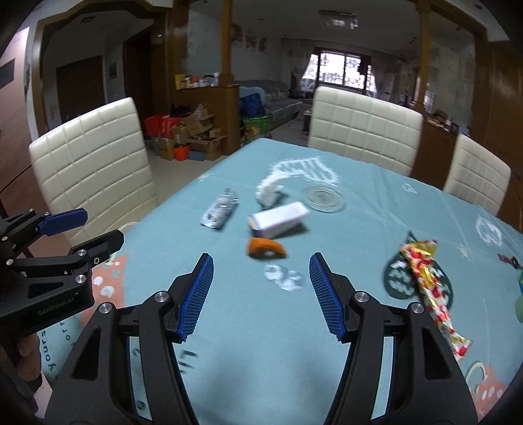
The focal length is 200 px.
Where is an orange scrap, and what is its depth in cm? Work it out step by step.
Location: (265, 247)
Edges: (247, 247), (284, 247)
Span in pixels = 284 − 247 = 37 px
Actual span ≈ 4.7 cm
Depth = focal length × actual span ÷ span in pixels = 200 × 4.7 ÷ 37 = 25.4 cm
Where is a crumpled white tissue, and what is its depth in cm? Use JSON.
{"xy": [269, 190], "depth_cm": 32.0}
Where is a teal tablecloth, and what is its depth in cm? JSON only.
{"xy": [261, 343], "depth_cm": 17.0}
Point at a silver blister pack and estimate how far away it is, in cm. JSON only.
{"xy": [221, 208], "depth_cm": 30.2}
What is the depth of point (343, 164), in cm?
50.6
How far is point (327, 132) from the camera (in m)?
0.631
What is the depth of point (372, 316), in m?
0.062
